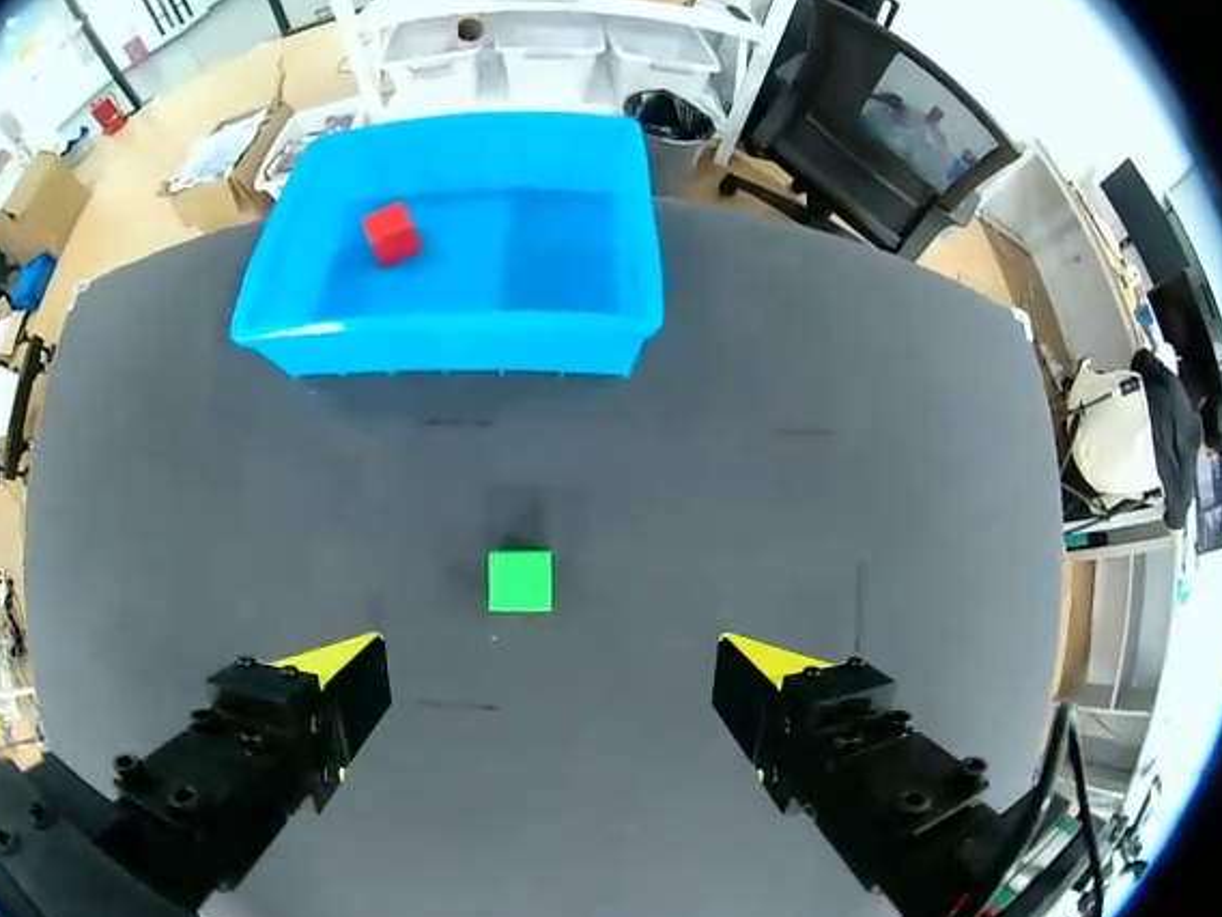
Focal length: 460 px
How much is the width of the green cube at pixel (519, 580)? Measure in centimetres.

3.2 cm.

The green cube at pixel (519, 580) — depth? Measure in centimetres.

21.1 cm.

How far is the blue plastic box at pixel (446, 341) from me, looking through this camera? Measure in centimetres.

21.0 cm.

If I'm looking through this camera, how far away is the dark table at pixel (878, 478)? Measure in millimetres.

260 mm.

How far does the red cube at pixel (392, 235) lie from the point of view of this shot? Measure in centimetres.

23.9 cm.

